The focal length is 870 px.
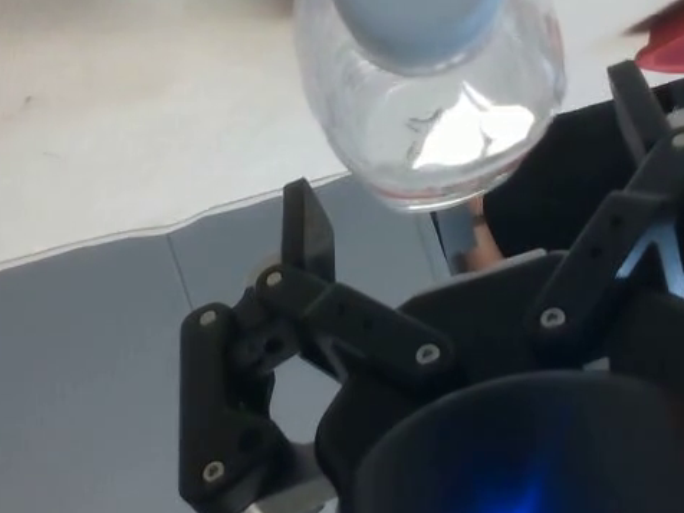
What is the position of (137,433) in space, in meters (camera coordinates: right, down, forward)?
(-0.259, 0.224, 1.104)

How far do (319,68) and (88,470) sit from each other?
0.980 meters

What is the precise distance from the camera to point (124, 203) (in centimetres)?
46.2

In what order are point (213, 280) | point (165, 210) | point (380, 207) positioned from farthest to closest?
point (380, 207) → point (213, 280) → point (165, 210)

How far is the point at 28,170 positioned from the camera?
335mm

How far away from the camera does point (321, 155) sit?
50.9cm

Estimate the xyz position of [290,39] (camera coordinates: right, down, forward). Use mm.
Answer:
(-16, -68, 277)

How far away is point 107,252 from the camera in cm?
115.1

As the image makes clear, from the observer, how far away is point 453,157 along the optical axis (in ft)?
0.671

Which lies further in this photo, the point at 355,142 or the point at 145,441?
the point at 145,441

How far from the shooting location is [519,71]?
0.614ft

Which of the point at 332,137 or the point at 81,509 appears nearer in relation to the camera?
the point at 332,137

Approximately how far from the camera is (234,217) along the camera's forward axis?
121.7 centimetres

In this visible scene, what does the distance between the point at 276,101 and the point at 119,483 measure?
84.6cm

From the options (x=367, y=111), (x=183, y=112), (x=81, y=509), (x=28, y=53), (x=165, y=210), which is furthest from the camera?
(x=81, y=509)

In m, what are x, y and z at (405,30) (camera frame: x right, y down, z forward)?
(0.011, -0.038, 0.150)

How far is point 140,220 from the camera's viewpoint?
53.5 centimetres

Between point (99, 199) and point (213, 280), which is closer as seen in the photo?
point (99, 199)

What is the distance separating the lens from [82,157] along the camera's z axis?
34.2cm

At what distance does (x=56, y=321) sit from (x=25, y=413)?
11.9 cm

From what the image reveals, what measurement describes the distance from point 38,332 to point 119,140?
0.831 metres

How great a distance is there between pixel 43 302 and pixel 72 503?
251mm

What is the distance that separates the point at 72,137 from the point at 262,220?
919 millimetres
